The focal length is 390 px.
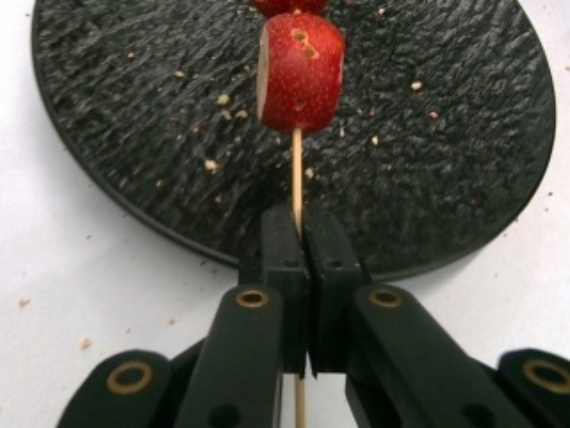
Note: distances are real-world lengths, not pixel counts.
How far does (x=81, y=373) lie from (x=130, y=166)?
0.066 metres

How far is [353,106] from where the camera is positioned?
16.3 cm

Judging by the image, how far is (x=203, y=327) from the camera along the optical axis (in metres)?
0.126

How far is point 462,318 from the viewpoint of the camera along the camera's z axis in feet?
0.480

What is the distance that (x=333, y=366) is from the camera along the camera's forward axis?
0.081 metres

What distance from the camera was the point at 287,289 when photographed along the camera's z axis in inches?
3.08

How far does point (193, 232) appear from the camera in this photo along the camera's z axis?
11.4 cm

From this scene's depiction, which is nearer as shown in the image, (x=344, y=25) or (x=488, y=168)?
(x=488, y=168)

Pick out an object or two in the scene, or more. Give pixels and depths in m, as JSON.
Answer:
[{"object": "plate", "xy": [430, 161], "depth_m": 0.155}]

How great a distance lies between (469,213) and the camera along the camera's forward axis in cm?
14.1

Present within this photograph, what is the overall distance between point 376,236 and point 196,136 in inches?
2.83

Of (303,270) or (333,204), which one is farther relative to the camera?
(333,204)

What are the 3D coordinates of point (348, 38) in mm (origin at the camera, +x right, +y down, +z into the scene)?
(28, -80, 178)

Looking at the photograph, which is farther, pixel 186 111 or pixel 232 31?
pixel 232 31

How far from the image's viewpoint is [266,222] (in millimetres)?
98

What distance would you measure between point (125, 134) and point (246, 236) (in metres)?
0.055

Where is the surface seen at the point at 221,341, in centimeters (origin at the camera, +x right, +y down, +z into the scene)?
(-1.0, 2.0, 6.0)

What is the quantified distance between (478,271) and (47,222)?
0.528ft
